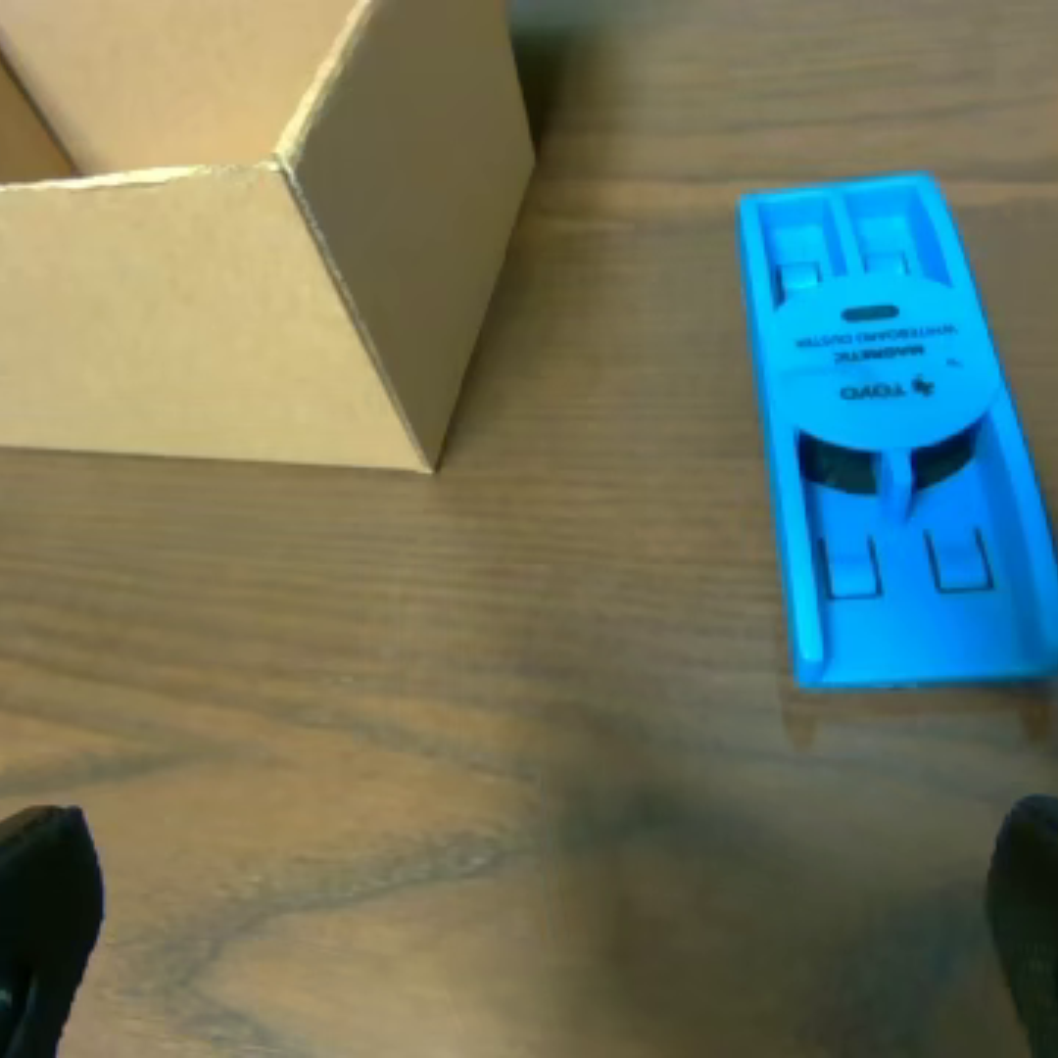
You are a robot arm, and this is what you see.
Prompt: Can you estimate how wide the blue case actually is? Give it in mm.
Response: 53 mm

